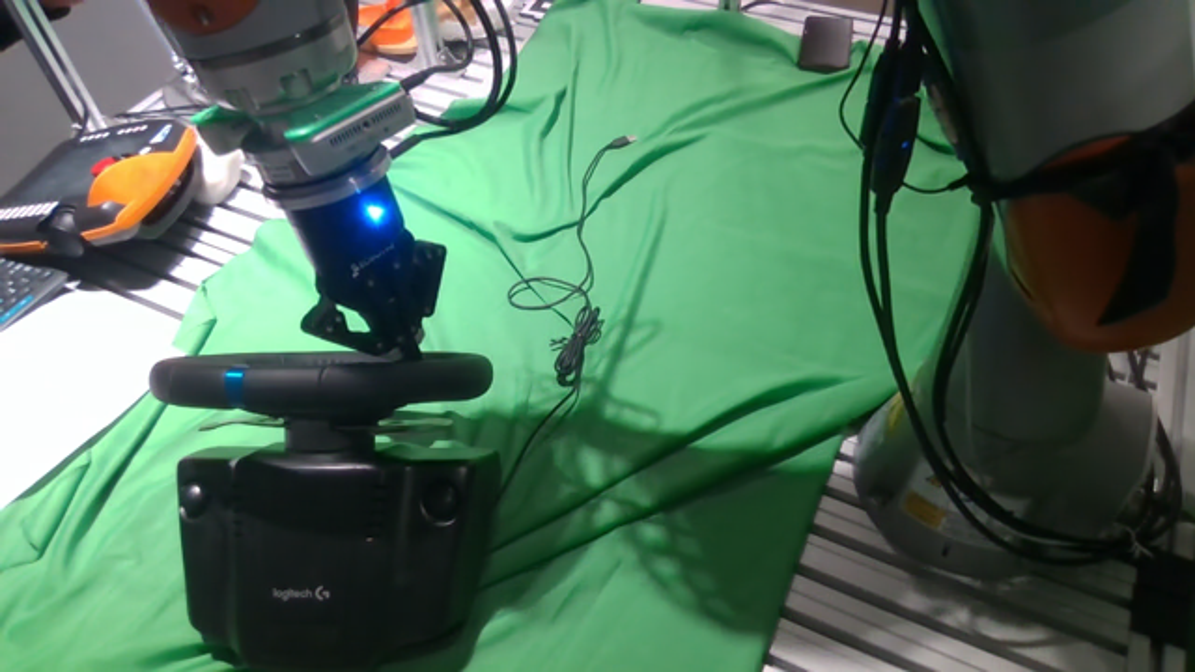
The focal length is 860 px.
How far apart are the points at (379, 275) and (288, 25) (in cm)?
19.5
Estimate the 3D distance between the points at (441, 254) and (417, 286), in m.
0.036
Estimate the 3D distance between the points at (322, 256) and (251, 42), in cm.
15.3
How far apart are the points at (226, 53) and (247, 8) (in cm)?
3.1
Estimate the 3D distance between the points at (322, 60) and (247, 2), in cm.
5.3
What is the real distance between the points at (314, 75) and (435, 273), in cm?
19.4
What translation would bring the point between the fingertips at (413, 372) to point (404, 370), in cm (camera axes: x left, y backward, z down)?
0.4, 1.7, -0.2
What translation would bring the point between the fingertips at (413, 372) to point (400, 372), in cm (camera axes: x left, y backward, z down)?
0.6, 2.0, -0.1
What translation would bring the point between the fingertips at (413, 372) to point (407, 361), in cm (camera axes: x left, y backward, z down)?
0.0, 2.2, -1.0
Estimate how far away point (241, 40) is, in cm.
49.4
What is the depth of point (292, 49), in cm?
50.6
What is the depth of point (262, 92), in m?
0.520
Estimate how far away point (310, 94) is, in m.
0.531
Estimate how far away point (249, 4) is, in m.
0.482
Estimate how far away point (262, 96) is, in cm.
52.1
